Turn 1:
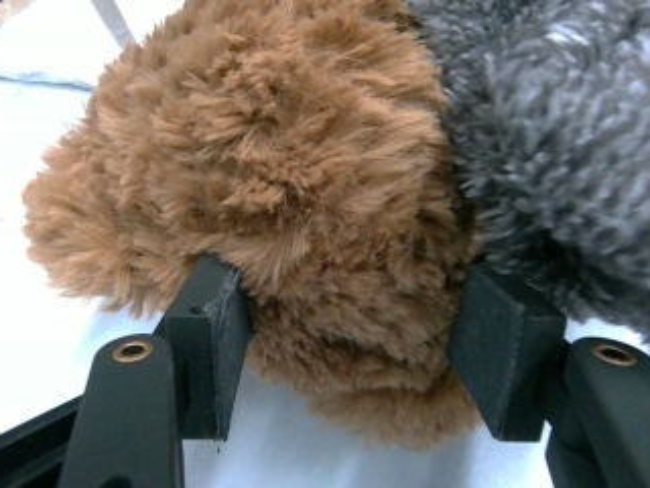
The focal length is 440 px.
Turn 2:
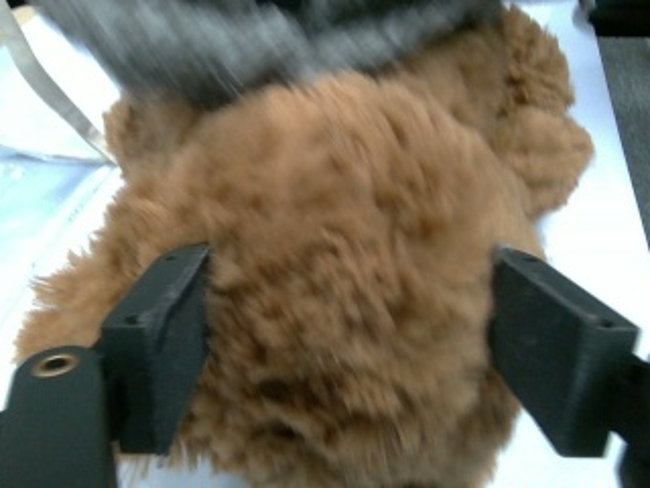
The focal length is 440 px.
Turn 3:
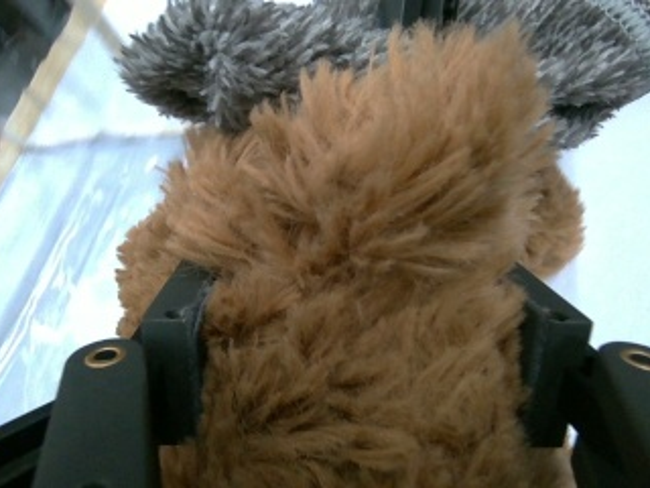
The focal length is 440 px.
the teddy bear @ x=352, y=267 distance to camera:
8 cm.
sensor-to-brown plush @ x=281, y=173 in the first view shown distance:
8 cm.
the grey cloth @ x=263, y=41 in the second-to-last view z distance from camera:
13 cm.
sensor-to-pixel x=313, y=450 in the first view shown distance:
15 cm.
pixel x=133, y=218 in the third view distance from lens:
29 cm.
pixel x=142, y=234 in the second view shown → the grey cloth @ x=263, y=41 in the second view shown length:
7 cm.
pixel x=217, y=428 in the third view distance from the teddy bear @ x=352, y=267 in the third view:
4 cm.
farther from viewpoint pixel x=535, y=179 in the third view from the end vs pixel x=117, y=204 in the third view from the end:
Pixel x=117, y=204 in the third view from the end.
